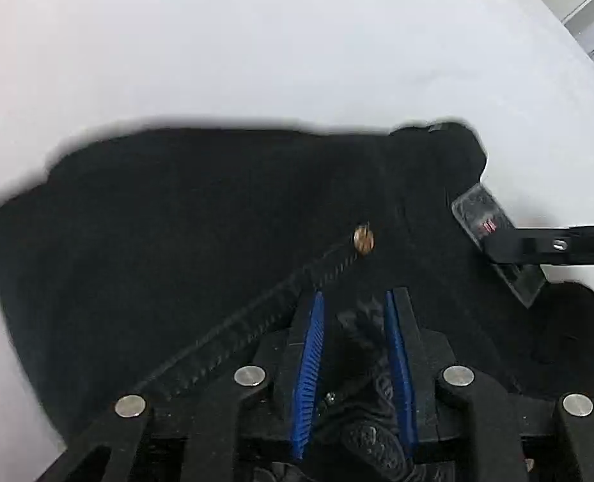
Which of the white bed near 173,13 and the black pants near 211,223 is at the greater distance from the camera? The white bed.
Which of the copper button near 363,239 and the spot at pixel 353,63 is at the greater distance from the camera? The spot at pixel 353,63.
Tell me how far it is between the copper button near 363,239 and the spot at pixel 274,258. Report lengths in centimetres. 4.7 centimetres.
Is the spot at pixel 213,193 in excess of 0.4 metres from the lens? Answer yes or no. No.
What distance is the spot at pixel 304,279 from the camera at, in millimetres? 174 millimetres.
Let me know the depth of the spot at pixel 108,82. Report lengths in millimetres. 183 millimetres.
